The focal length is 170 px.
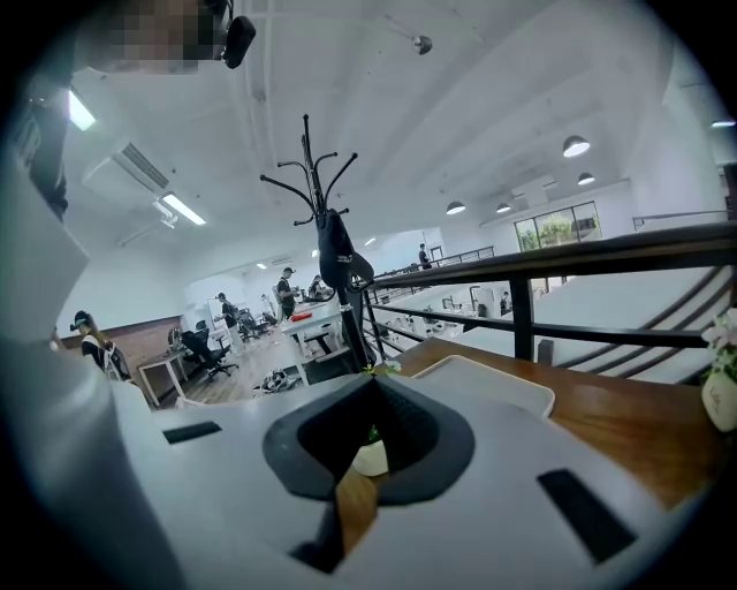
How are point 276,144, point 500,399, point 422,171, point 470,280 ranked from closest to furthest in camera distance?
point 500,399 < point 470,280 < point 276,144 < point 422,171

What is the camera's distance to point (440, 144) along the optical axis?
2.894 metres

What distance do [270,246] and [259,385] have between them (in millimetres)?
3104

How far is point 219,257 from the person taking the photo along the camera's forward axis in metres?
3.378

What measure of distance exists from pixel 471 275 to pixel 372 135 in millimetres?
3422

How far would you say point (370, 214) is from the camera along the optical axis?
4.139m

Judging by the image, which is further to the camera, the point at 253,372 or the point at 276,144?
the point at 253,372

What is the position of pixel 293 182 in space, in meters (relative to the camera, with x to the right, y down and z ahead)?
(-1.671, -2.271, 3.122)

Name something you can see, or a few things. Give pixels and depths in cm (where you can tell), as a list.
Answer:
- potted flower (369,458)
- coat rack (335,255): 54.5 cm
- tray (484,386): 33.2 cm

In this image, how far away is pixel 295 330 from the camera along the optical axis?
1822 millimetres

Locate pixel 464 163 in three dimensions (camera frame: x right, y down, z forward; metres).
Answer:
(2.268, -3.163, 3.440)

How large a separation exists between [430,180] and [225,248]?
5469 mm

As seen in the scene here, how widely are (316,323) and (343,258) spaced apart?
1.539m

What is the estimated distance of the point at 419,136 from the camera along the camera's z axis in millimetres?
2676

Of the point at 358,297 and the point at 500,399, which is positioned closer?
the point at 500,399

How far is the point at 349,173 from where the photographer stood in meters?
3.440

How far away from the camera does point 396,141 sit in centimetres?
276.9

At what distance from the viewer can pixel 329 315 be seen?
6.669ft
